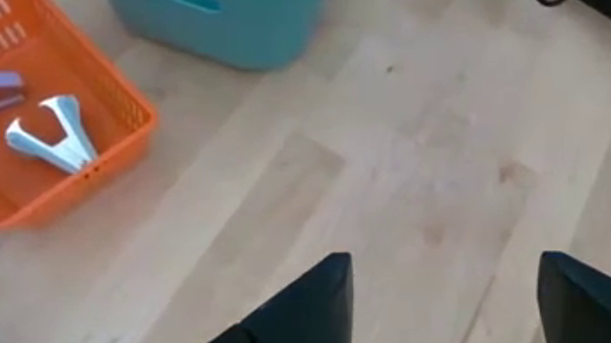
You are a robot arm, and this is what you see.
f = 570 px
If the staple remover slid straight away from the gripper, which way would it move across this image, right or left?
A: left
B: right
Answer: A
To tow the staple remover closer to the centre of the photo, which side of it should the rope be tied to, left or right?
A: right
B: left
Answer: A
